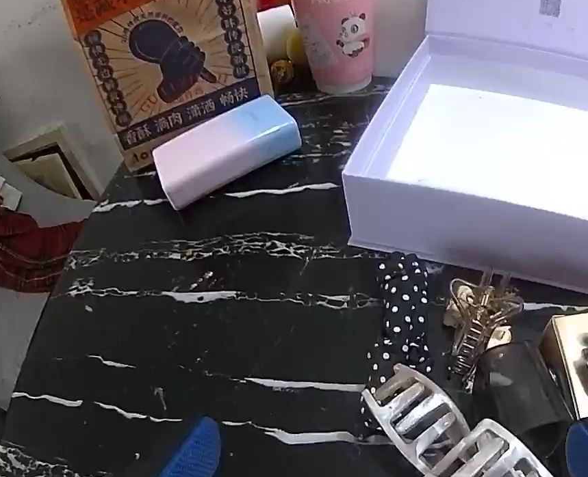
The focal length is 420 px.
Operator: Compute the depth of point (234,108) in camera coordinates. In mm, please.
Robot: Roughly 369 mm.
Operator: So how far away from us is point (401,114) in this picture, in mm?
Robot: Roughly 313 mm.
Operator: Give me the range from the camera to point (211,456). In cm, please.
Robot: Roughly 10.1 cm.
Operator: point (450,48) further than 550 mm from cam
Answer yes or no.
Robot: No.
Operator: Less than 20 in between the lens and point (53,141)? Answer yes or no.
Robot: No.
